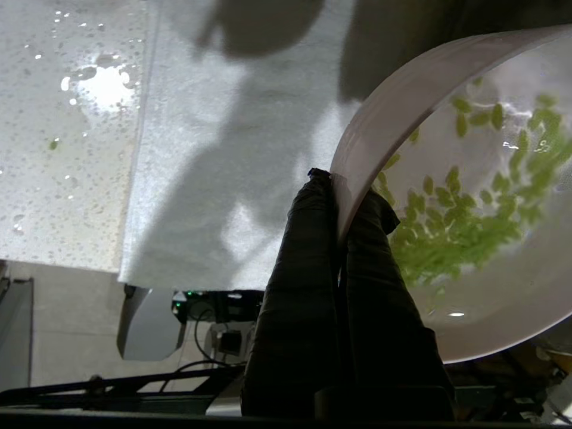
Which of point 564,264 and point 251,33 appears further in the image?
point 251,33

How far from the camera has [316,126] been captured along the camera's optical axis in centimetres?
34.4

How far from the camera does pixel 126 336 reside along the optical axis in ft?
3.64

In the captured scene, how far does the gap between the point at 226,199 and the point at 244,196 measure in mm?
16

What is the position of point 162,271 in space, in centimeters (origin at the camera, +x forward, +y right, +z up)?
(36.5, -11.5, -5.3)

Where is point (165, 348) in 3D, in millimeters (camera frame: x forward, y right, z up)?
(1170, -360, -403)

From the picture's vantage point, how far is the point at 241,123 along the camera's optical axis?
1.080 ft

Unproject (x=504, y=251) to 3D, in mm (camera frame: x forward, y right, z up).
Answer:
(177, 101, -17)

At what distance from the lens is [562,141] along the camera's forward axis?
0.15 m

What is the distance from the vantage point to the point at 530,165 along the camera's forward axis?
0.16m

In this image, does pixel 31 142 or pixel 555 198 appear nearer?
pixel 555 198

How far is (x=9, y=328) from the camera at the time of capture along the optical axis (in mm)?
1030

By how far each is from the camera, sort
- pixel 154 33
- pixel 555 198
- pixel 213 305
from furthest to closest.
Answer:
pixel 213 305
pixel 154 33
pixel 555 198

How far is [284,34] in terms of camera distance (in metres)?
0.31

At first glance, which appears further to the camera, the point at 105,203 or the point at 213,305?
the point at 213,305

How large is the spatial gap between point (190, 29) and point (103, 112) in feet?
0.30

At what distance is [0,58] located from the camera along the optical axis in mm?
264

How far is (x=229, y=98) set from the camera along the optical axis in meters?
0.32

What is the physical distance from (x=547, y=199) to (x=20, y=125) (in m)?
0.34

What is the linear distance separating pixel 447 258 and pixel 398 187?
0.04 m

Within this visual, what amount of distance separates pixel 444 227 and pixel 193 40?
0.745ft

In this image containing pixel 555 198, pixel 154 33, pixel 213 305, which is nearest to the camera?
pixel 555 198

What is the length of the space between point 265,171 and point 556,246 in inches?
9.21
